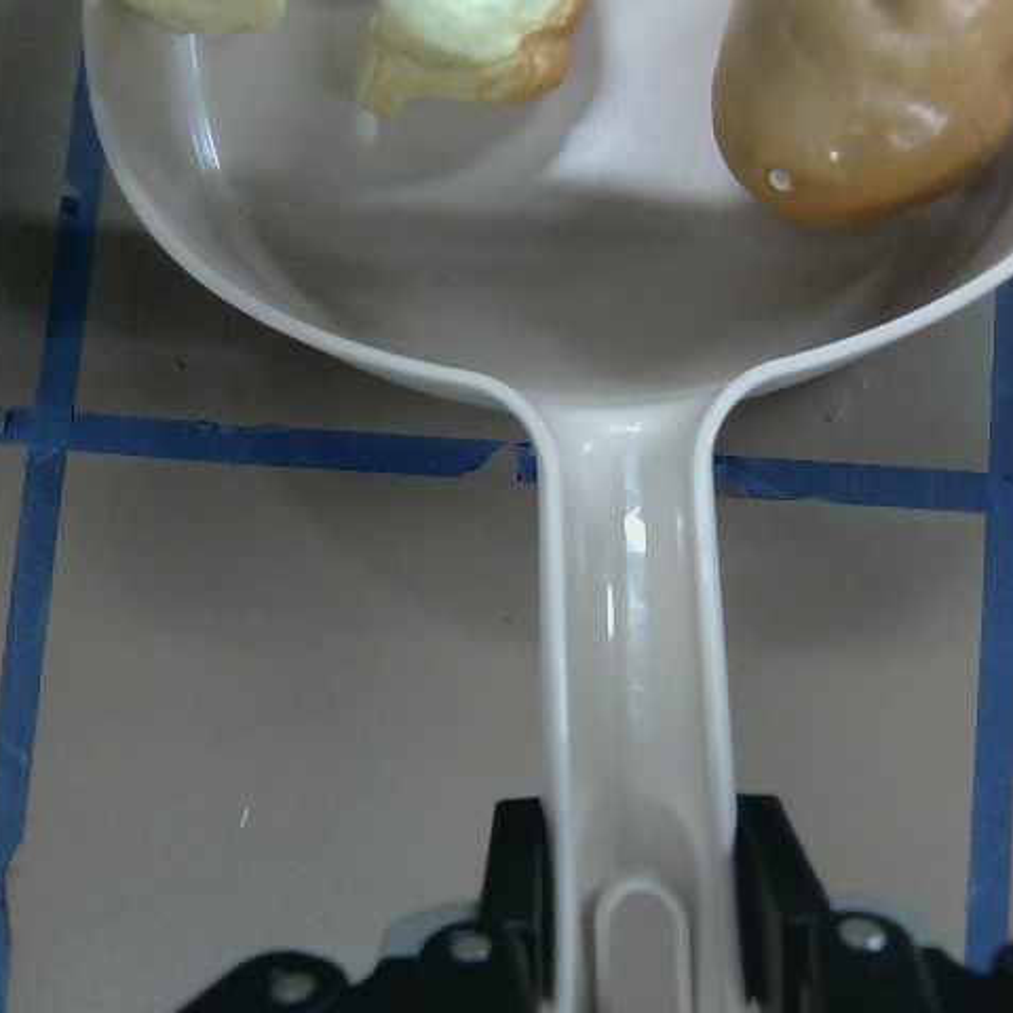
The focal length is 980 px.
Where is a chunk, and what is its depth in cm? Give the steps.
Pixel: (467, 41)
Edge pixels: (364, 58), (570, 58)
Apparent size = 570 - 364 = 206 px
Real size ≈ 4.8 cm
Depth = focal length · real size / apparent size = 980 · 4.8 / 206 = 22.8 cm
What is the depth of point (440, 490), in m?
0.244
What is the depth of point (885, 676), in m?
0.236
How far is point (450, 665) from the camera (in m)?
0.239
